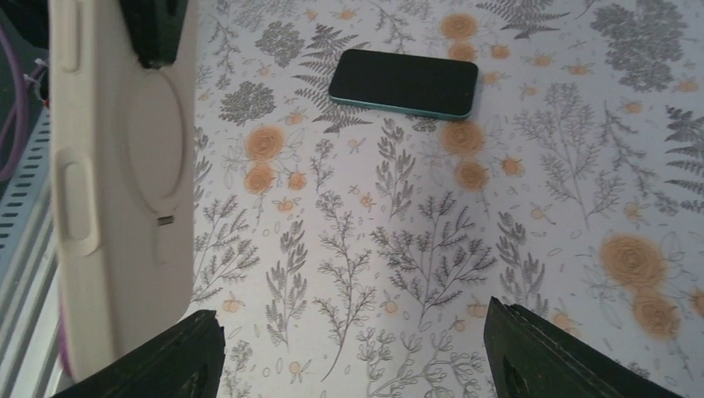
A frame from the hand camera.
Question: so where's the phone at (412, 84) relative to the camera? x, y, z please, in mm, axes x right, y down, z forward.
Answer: (60, -120, 363)

